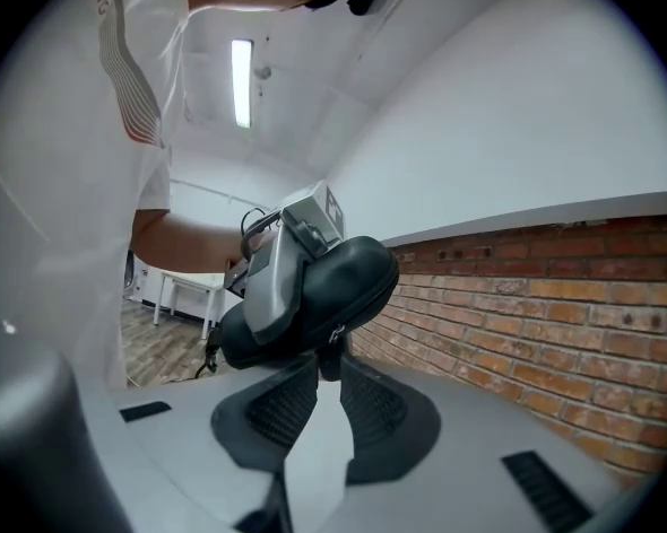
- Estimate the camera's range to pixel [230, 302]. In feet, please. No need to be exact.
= 8
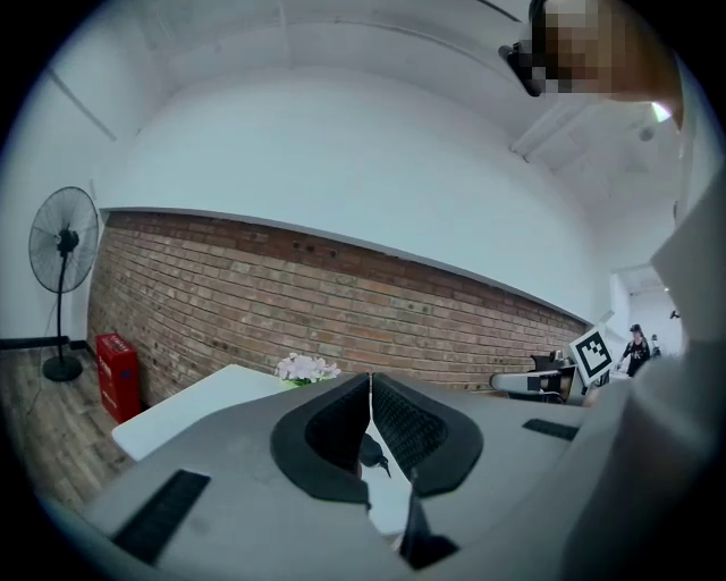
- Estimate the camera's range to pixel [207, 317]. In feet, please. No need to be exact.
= 2
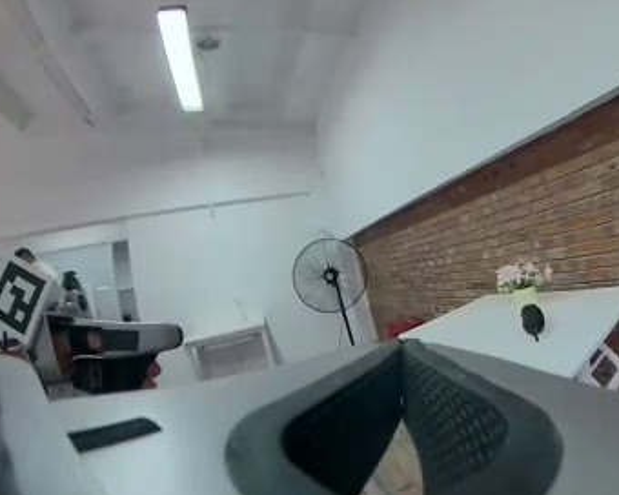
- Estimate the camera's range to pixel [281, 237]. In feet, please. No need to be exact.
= 11
